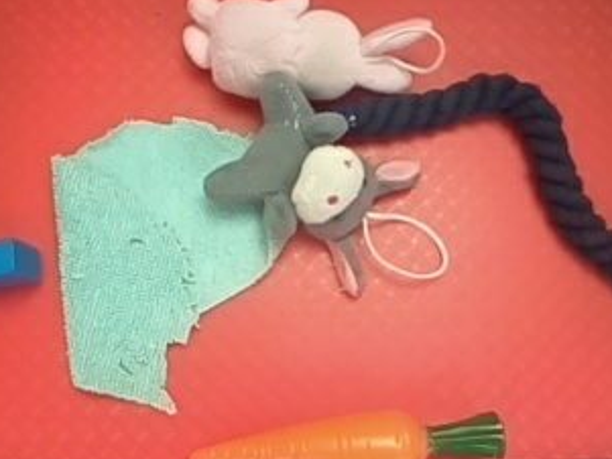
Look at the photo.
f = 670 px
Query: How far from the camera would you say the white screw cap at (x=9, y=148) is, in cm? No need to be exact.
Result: Can't see any white screw cap
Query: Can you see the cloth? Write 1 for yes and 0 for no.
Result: 1
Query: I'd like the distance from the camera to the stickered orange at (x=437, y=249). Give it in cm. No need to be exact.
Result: Not in view
